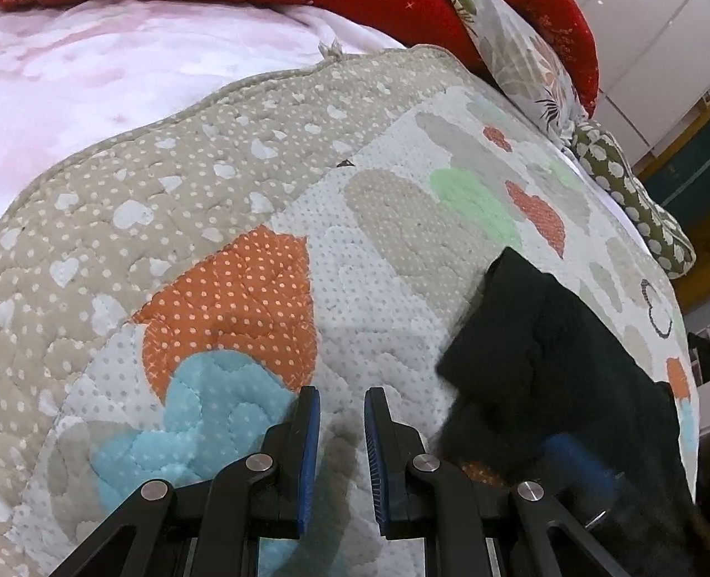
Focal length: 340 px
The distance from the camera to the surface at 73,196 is 113mm.
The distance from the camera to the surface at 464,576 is 41mm.
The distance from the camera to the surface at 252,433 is 107mm.
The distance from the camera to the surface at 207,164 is 162mm.
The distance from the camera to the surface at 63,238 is 103mm.
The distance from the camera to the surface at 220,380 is 110mm.
